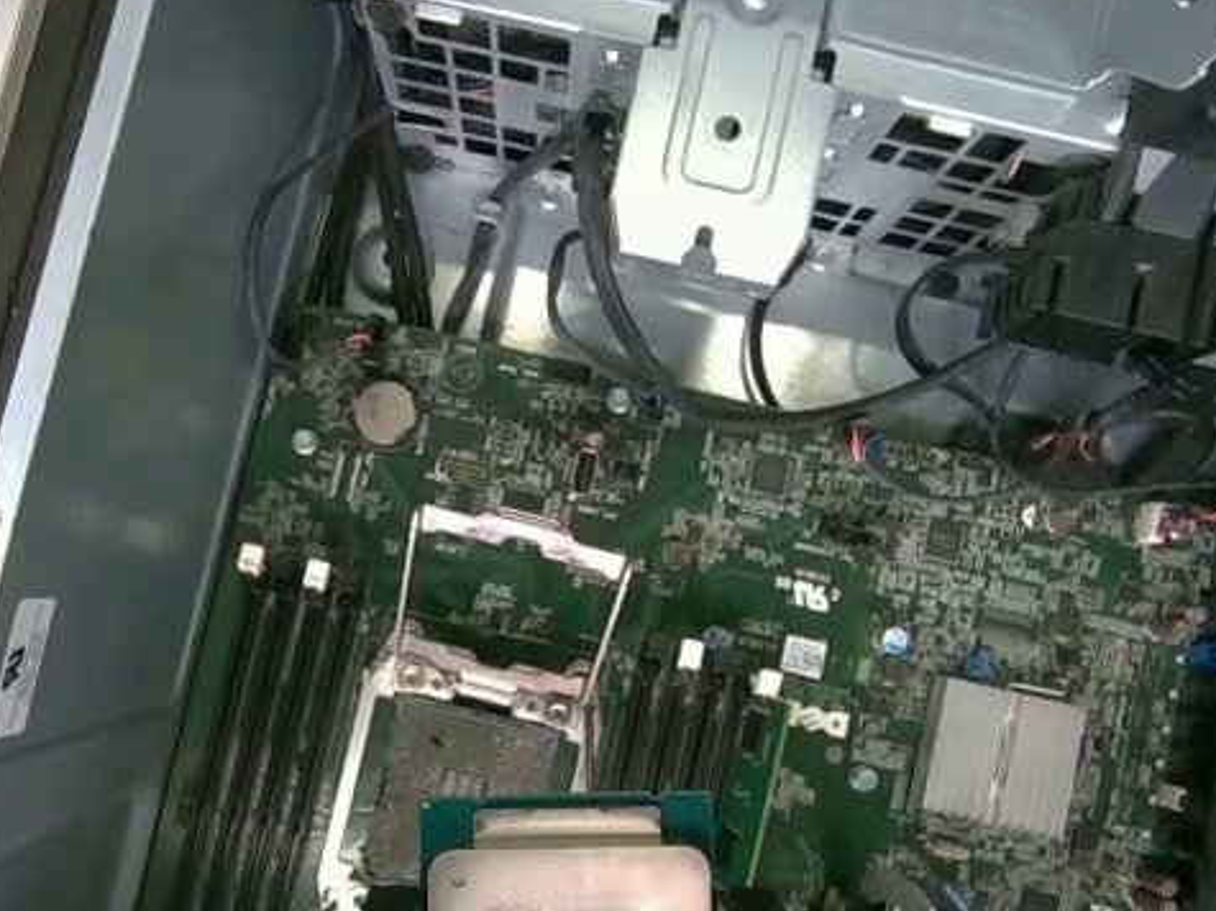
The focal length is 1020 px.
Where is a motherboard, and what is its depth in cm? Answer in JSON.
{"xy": [508, 579], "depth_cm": 32.1}
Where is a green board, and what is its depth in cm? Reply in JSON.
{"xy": [776, 554], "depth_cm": 32.0}
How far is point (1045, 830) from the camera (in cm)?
30.4
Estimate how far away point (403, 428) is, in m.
0.32
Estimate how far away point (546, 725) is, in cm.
31.3
